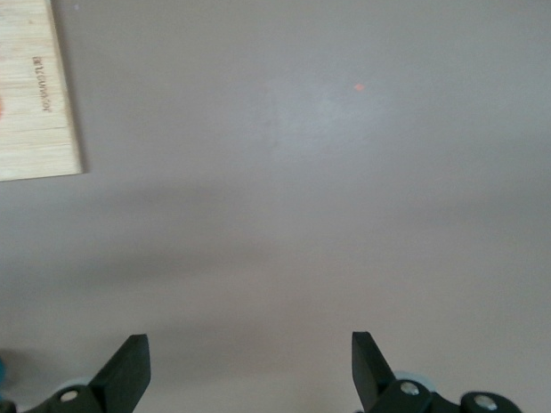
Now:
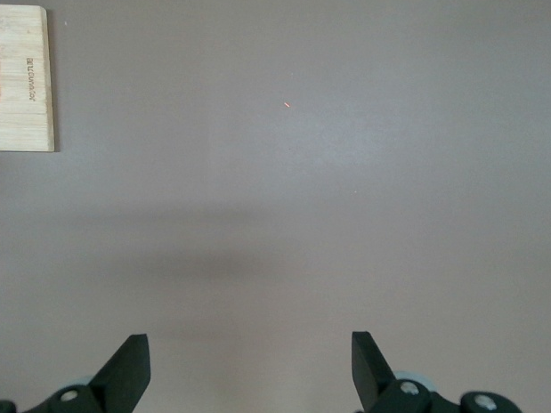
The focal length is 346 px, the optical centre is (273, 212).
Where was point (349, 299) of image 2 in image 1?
[440, 295]
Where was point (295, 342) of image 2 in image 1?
[387, 350]
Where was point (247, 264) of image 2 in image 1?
[329, 275]
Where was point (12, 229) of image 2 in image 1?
[40, 274]
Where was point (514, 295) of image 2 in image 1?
out of view
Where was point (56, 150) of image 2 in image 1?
[85, 171]
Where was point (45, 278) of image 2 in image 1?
[91, 326]
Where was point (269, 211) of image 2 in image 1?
[349, 212]
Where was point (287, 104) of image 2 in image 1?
[360, 86]
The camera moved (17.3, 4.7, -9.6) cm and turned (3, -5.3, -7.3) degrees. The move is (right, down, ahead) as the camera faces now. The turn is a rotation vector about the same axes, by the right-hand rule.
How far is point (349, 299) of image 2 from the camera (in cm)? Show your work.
Same point in image 1: (440, 295)
Lens distortion: small
With the camera's turn undone = (440, 295) rotated by (-3, 5.3, 7.3) degrees = (470, 343)
Shift in x = 470 - 349 = 121 px
Pixels from centre = 470 - 273 = 197 px
Depth = (focal length * move right - pixels from centre * move ahead) / shift = (346 * 17.3 - 197 * (-9.6)) / 121 = (5985.8 - (-1891.2)) / 121 = 7877 / 121 = 65.1 cm
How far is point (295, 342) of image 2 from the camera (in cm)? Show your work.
Same point in image 1: (387, 350)
Lens distortion: small
With the camera's turn undone = (387, 350) rotated by (-3, 5.3, 7.3) degrees = (406, 393)
Shift in x = 406 - 295 = 111 px
Pixels from centre = 406 - 273 = 133 px
Depth = (focal length * move right - pixels from centre * move ahead) / shift = (346 * 17.3 - 133 * (-9.6)) / 111 = (5985.8 - (-1276.8)) / 111 = 7262.6 / 111 = 65.4 cm
